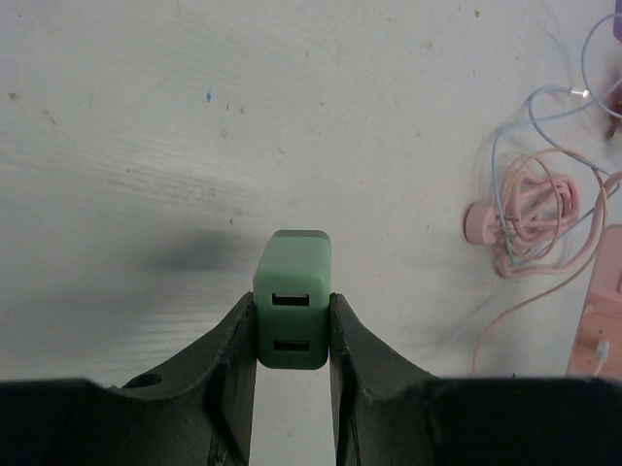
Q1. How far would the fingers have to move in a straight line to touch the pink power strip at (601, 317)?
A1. approx. 21.6 centimeters

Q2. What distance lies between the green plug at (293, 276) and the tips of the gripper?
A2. approx. 3.0 centimeters

